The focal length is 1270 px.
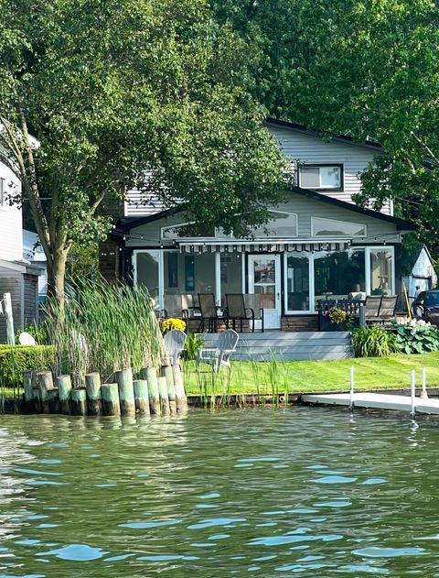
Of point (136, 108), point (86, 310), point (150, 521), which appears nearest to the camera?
point (150, 521)

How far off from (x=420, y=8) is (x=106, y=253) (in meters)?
13.4

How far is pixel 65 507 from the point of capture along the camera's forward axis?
13.6 meters

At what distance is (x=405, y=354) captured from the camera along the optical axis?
32.3 metres

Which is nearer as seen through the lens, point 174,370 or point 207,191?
point 174,370

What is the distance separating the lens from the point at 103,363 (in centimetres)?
2366

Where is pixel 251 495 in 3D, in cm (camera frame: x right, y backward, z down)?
(35, -1426, 231)

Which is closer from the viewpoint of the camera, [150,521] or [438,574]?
[438,574]

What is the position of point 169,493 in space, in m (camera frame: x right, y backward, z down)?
(-0.57, -14.45, 2.32)

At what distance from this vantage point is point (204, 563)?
35.1 feet

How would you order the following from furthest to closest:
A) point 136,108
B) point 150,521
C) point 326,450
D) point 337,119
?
1. point 337,119
2. point 136,108
3. point 326,450
4. point 150,521

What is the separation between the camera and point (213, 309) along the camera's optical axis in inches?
1422

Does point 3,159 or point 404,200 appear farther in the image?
point 404,200

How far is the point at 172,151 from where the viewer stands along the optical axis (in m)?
32.0

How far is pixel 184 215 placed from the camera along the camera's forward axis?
3678 centimetres

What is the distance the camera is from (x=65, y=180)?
31.9 metres

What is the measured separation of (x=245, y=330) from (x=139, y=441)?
1839 centimetres

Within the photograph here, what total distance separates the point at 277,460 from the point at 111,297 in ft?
23.8

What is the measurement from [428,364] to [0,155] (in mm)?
12942

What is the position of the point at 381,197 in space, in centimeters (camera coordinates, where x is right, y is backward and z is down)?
(477, -3738, -269)

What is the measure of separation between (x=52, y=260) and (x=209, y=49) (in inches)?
327

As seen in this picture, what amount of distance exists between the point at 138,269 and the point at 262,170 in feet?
24.7

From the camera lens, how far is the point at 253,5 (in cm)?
5894
